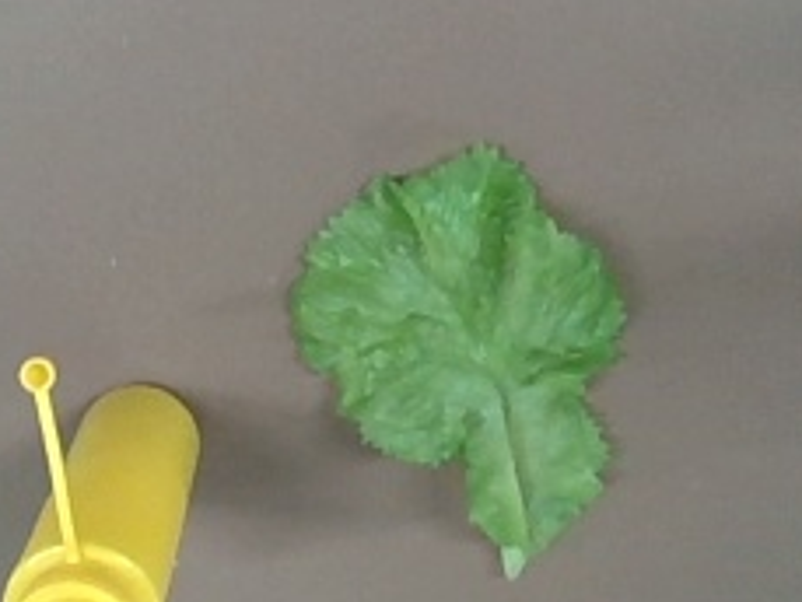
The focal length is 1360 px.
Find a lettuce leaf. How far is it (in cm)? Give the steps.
Location: (457, 320)
Endpoints: (346, 206), (604, 463)
Span in the image = √((604 - 346)² + (463 - 206)²) = 364 px
Real span ≈ 14.3 cm
Distance = focal length × real span / span in the image = 1360 × 14.3 / 364 = 53.4 cm
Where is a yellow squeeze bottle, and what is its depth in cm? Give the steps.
Location: (85, 600)
Endpoints: (34, 534), (177, 545)
Span in the image = √((177 - 34)² + (545 - 534)²) = 143 px
Real span ≈ 4.5 cm
Distance = focal length × real span / span in the image = 1360 × 4.5 / 143 = 42.8 cm
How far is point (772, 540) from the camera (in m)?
0.543
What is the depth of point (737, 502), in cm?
54.0
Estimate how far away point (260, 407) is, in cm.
53.5
